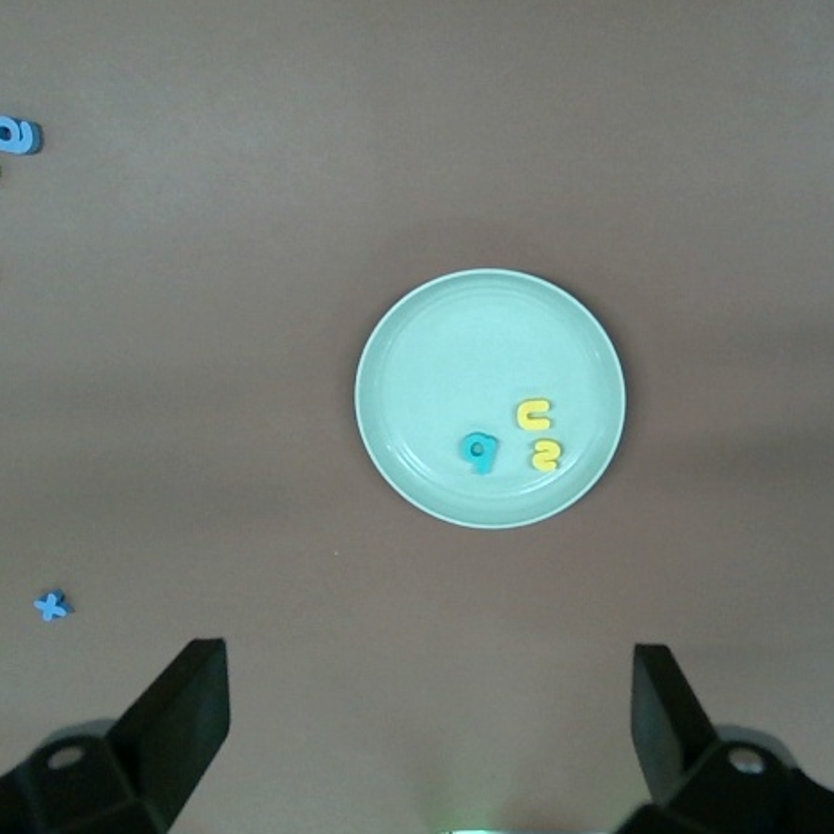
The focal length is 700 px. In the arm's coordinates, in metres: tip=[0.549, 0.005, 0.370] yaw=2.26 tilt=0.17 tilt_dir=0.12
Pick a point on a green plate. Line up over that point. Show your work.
Green plate: pixel (426, 324)
Going straight down, the gripper lands at: (508, 359)
Error right in the picture ≈ -0.060 m
Error up in the picture ≈ 0.026 m
Picture right, in the arm's axes = (cos(yaw), sin(yaw)) = (cos(2.26), sin(2.26)) = (-0.636, 0.772)
Picture up, in the arm's axes = (-sin(yaw), cos(yaw)) = (-0.772, -0.636)
Move = error right × picture right + error up × picture up = -0.060 × (-0.636, 0.772) + 0.026 × (-0.772, -0.636) = (0.018, -0.063) m
New position = tip + move = (0.549, 0.005) + (0.018, -0.063) = (0.567, -0.058) m
Length of the move = √(0.018² + (-0.063)²) = 0.066 m
Lined up already (within 0.02 m)? 0.066 ≥ 0.02, so no
